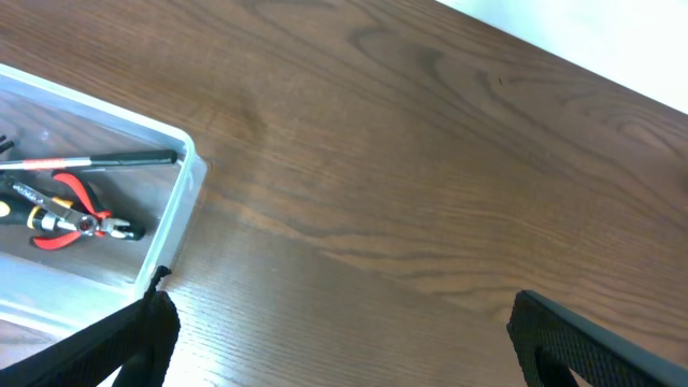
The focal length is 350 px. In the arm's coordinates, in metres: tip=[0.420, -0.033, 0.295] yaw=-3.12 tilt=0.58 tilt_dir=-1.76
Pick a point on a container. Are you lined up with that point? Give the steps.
Container: pixel (68, 285)
Going straight down, the gripper lands at: (305, 260)
Gap right in the picture ≈ -0.249 m
Gap up in the picture ≈ -0.027 m
Picture right, in the arm's axes = (cos(yaw), sin(yaw)) = (cos(-3.12), sin(-3.12)) = (-1.000, -0.022)
Picture up, in the arm's axes = (-sin(yaw), cos(yaw)) = (0.022, -1.000)
Move = gap right × picture right + gap up × picture up = -0.249 × (-1.000, -0.022) + (-0.027) × (0.022, -1.000) = (0.248, 0.032) m
New position = tip + move = (0.420, -0.033) + (0.248, 0.032) = (0.668, -0.001) m
Distance to move = √(0.248² + 0.032²) = 0.250 m
Lined up (within 0.02 m)? 0.250 ≥ 0.02, so no
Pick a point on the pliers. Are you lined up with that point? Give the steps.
Pliers: pixel (56, 214)
Going straight down, the gripper lands at: (305, 260)
Gap right in the picture ≈ -0.247 m
Gap up in the picture ≈ 0.045 m
Picture right, in the arm's axes = (cos(yaw), sin(yaw)) = (cos(-3.12), sin(-3.12)) = (-1.000, -0.022)
Picture up, in the arm's axes = (-sin(yaw), cos(yaw)) = (0.022, -1.000)
Move = gap right × picture right + gap up × picture up = -0.247 × (-1.000, -0.022) + 0.045 × (0.022, -1.000) = (0.248, -0.040) m
New position = tip + move = (0.420, -0.033) + (0.248, -0.040) = (0.668, -0.073) m
Distance to move = √(0.248² + (-0.040)²) = 0.251 m
Lined up (within 0.02 m)? 0.251 ≥ 0.02, so no
